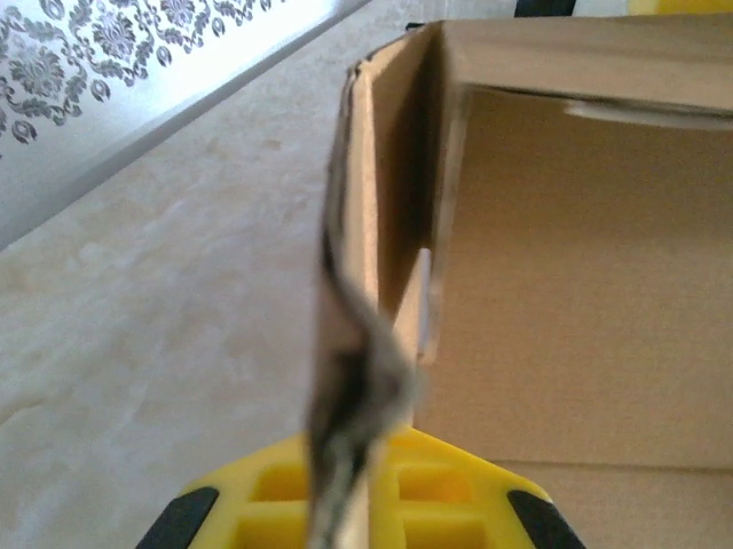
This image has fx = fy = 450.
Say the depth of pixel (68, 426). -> About 20.3 cm.
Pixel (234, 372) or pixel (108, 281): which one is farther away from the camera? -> Pixel (108, 281).
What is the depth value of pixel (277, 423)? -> About 19.6 cm.
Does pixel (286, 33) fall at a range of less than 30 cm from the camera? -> No.
